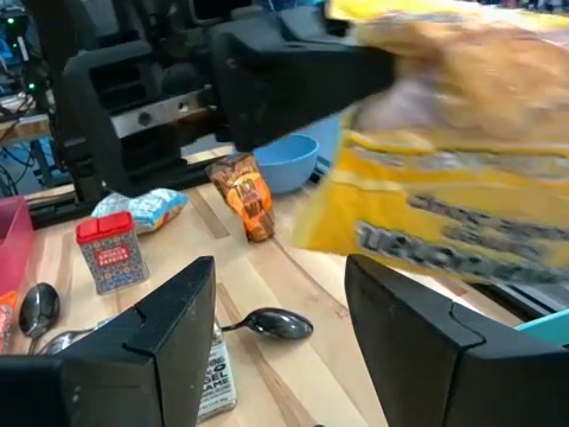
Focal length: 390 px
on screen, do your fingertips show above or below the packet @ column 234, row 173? Below
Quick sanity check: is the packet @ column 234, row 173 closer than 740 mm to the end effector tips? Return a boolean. True
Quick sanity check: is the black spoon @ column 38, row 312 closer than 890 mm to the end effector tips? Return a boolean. True
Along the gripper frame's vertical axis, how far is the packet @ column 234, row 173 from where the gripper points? Down: 79 mm
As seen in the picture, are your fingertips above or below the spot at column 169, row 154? Below
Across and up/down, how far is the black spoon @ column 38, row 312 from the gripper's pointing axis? Left: 246 mm, down: 198 mm
